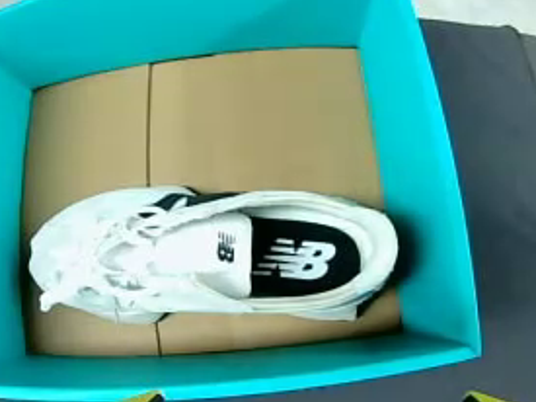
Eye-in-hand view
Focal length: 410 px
Q: Would you mind estimating how wide the shoe near (127, 256) is, in centimetres?
A: 7.3 centimeters
Q: Estimate the distance between the camera and the black insole near (301, 258). (in centimetres)
A: 30.2 centimeters
Q: Checking: how far is the shoe near (127, 256) from my camera right now, in centimetres?
A: 25.5 centimeters
Q: Compute the norm of the vector from the black insole near (301, 258) to the shoe near (127, 256). (in centimetres)
A: 12.5 centimeters
